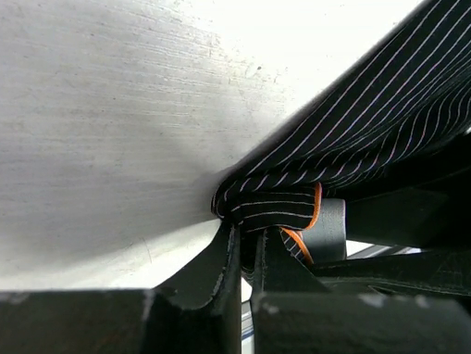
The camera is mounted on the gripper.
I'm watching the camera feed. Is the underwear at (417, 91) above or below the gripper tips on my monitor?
In the shot, the underwear at (417, 91) is above the gripper tips.
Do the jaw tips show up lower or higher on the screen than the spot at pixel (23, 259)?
In the photo, the jaw tips appear higher than the spot at pixel (23, 259).
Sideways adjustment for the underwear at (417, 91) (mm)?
Estimate: 66 millimetres right.
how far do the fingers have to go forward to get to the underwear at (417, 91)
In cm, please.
4.1 centimetres in the pointing direction.
